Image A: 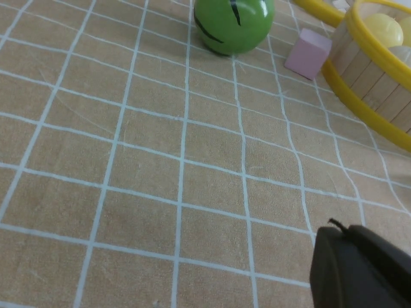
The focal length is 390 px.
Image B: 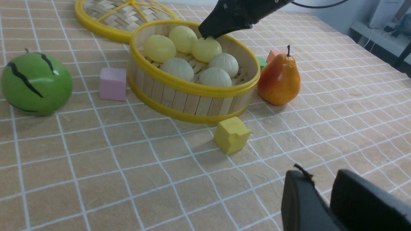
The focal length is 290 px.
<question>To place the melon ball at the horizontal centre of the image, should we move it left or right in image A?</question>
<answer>left</answer>
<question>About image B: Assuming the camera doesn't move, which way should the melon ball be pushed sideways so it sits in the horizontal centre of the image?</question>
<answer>right</answer>
